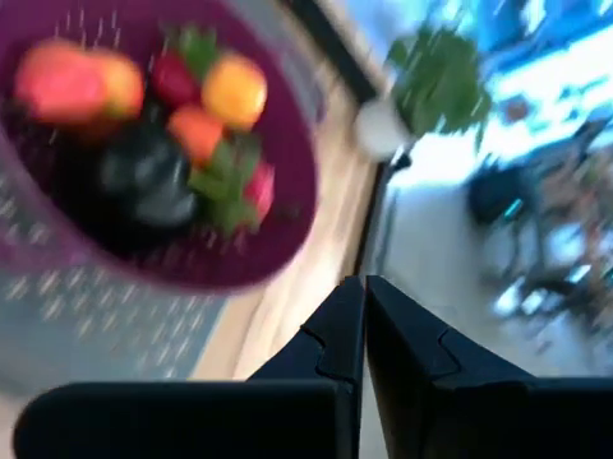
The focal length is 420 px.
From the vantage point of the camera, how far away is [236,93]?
19.8cm

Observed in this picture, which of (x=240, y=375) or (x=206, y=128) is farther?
(x=240, y=375)

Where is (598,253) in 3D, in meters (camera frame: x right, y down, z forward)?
(2.462, 0.200, 3.333)

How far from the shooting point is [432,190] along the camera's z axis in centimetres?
327.5

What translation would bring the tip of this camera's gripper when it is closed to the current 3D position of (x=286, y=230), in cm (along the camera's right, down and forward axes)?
(-2.7, -1.7, 10.8)

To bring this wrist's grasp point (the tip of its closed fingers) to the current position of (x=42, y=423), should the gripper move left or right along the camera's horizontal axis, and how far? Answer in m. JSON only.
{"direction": "left", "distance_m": 0.040}

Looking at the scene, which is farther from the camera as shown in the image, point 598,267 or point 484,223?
point 484,223

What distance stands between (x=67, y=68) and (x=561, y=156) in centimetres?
459.8

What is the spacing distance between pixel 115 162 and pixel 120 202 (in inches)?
0.59

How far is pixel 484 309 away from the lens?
3.434 metres

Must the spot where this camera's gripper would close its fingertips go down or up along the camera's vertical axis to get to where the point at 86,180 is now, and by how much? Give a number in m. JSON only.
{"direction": "up", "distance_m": 0.036}

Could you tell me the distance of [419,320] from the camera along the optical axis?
77 mm

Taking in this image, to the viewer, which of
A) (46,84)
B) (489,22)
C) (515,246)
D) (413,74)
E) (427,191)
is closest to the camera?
(46,84)

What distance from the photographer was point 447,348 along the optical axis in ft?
0.216

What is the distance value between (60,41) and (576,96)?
4949 mm

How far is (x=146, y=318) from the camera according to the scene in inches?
8.42

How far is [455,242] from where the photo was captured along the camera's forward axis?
332.3cm

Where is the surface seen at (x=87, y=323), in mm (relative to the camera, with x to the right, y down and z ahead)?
(-99, 42, 194)

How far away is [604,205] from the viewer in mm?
3559

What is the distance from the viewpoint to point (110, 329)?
0.200 m

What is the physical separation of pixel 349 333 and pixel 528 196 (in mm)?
3953

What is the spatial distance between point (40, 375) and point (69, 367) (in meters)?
0.011

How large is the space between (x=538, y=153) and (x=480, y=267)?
4.613ft

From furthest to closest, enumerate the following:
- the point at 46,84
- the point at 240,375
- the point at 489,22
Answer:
the point at 489,22 → the point at 240,375 → the point at 46,84

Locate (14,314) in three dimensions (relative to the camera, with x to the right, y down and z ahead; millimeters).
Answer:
(-117, 34, 174)

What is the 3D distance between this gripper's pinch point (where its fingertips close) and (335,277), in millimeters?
458
